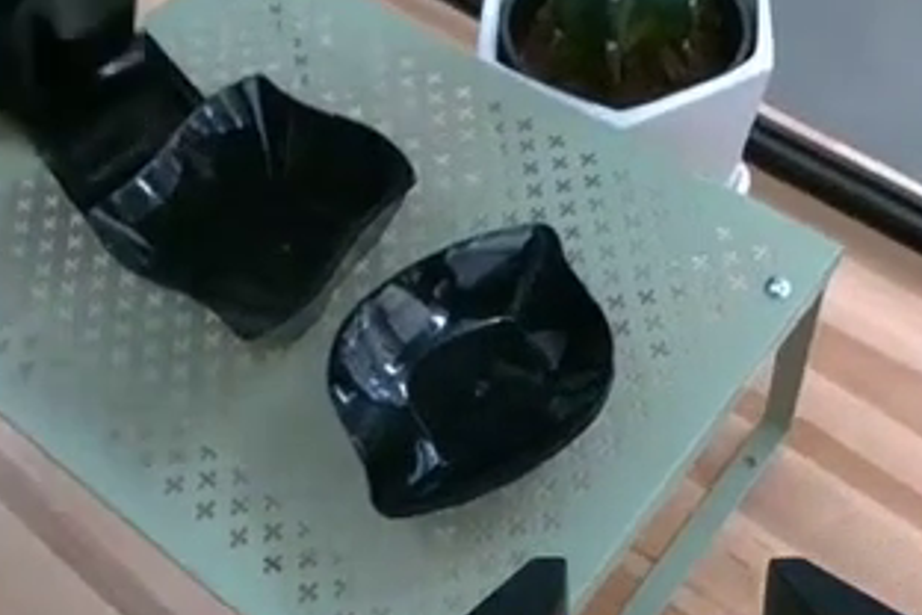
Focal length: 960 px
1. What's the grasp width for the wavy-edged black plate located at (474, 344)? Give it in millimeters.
Approx. 89 mm
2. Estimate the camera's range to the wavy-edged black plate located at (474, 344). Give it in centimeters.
Approx. 31.0 cm
